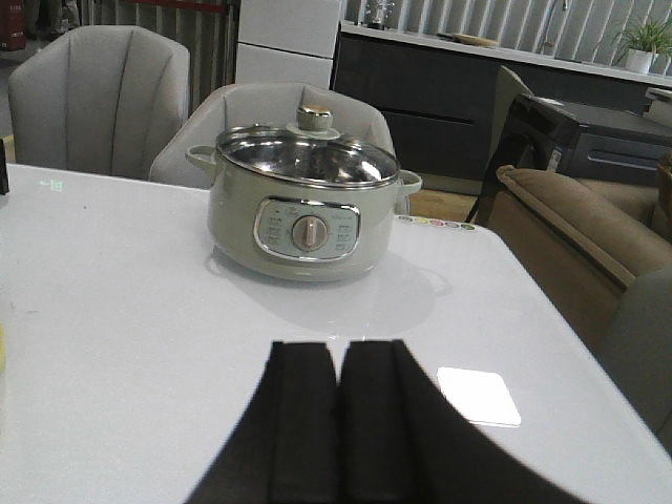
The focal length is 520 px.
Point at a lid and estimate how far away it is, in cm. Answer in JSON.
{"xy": [343, 162], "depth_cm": 62.6}
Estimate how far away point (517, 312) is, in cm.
66.9
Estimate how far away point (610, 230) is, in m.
1.235
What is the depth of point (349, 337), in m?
0.560
